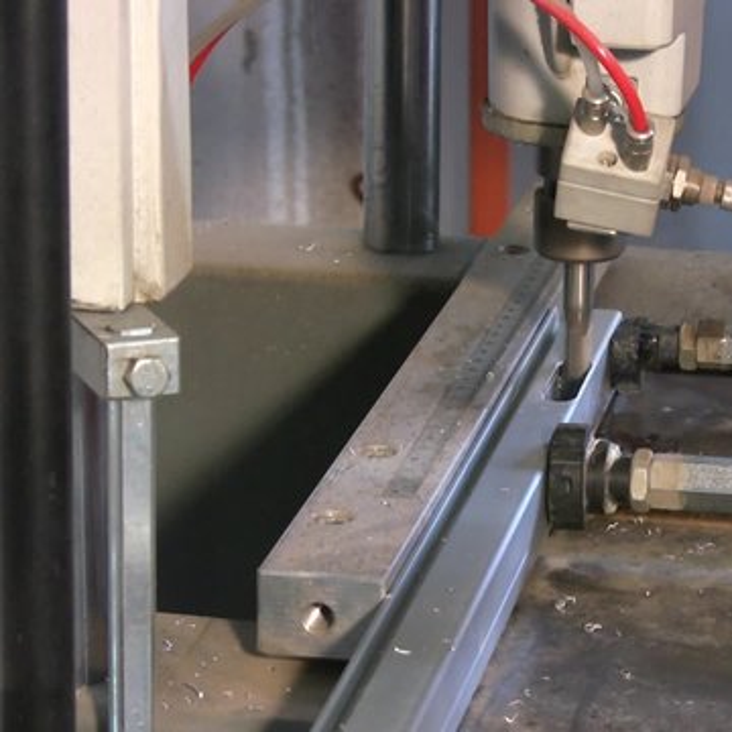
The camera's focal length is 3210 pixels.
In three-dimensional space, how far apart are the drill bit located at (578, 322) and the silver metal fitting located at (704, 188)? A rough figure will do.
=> approximately 10 centimeters
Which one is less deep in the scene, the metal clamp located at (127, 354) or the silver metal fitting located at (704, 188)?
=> the metal clamp
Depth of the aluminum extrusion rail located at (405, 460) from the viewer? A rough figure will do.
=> approximately 119 centimeters
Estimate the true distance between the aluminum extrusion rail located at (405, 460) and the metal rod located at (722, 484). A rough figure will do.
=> approximately 12 centimeters
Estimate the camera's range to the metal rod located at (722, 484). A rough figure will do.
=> approximately 120 centimeters
